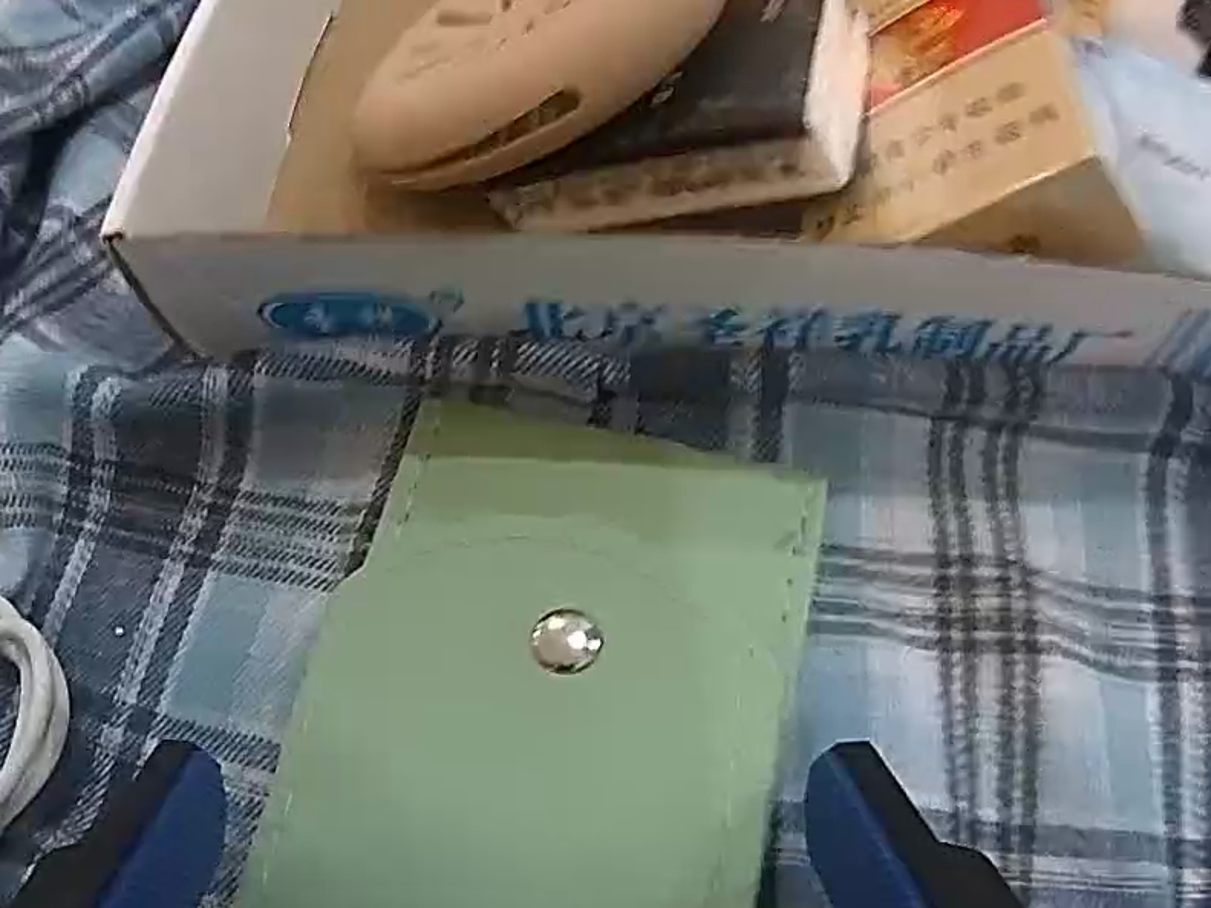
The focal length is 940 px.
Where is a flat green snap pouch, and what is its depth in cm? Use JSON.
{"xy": [562, 728], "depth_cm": 13.1}
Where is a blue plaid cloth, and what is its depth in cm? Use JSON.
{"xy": [1205, 697], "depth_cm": 12.3}
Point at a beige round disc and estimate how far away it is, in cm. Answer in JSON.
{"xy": [547, 39], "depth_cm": 13.9}
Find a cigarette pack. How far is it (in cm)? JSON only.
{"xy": [975, 100], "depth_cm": 12.6}
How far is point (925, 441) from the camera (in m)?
0.150
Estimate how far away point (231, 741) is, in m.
0.142
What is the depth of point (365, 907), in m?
0.121
